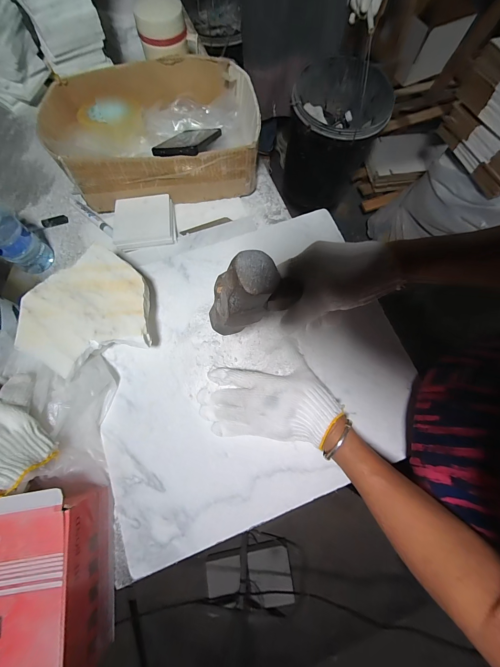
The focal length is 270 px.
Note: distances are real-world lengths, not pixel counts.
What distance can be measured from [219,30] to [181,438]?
1.497m

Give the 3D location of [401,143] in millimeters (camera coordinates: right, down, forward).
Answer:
(742, -931, 1311)

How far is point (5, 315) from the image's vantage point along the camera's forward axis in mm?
389

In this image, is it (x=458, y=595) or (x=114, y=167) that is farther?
(x=114, y=167)

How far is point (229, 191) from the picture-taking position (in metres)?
0.519

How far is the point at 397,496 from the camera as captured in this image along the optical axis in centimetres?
26.4

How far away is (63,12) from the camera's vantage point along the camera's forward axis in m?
0.433

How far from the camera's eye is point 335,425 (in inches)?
13.07

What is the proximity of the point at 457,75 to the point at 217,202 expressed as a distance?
1952 mm

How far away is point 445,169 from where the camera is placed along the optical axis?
38.16 inches

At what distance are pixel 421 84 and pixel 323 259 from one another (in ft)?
7.281

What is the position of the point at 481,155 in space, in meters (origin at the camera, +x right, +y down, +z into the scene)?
(0.713, -0.550, 0.826)

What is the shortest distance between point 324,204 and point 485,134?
0.527m

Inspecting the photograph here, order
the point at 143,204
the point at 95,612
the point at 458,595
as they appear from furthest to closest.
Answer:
the point at 143,204
the point at 95,612
the point at 458,595

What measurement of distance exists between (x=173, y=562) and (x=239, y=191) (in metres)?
0.599

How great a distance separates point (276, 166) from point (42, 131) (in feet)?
4.555

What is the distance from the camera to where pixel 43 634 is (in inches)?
10.55

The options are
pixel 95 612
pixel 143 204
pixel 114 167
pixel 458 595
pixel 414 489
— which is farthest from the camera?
pixel 143 204

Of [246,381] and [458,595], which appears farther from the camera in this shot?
[246,381]

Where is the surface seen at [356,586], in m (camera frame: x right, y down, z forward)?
(0.407, 0.972, 1.044)

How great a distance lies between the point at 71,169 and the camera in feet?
1.426

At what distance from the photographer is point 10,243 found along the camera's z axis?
0.419m

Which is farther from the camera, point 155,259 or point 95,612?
point 155,259
